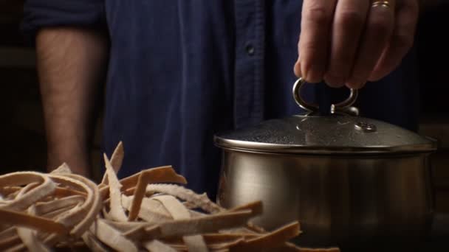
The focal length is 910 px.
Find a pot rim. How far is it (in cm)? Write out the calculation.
Location: (323, 149)
Opposite edges: (216, 144), (436, 149)
Size in the image = sqrt((436 - 216)**2 + (149 - 144)**2) = 220 px
Real size ~ 19.0 cm
Distance from the camera = focal length * real size / size in the image = 910 * 19.0 / 220 = 78.6 cm
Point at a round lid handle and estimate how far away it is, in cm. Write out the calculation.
Location: (334, 107)
Opposite edges: (293, 94), (357, 108)
Size in the image = sqrt((357 - 293)**2 + (108 - 94)**2) = 66 px
Real size ~ 6.6 cm
Distance from the camera = focal length * real size / size in the image = 910 * 6.6 / 66 = 91.0 cm
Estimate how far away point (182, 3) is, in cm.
131.3
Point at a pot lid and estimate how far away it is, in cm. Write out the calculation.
Location: (327, 133)
Opposite edges: (216, 135), (436, 142)
Size in the image = sqrt((436 - 216)**2 + (142 - 135)**2) = 220 px
Real size ~ 19.7 cm
Distance from the camera = focal length * real size / size in the image = 910 * 19.7 / 220 = 81.5 cm
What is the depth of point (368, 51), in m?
0.917
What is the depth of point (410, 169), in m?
0.812
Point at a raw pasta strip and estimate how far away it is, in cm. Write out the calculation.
Location: (196, 225)
Opposite edges: (125, 235), (252, 216)
Size in the image = sqrt((252 - 125)**2 + (235 - 216)**2) = 128 px
Real size ~ 9.1 cm
Distance from the camera = focal length * real size / size in the image = 910 * 9.1 / 128 = 64.7 cm
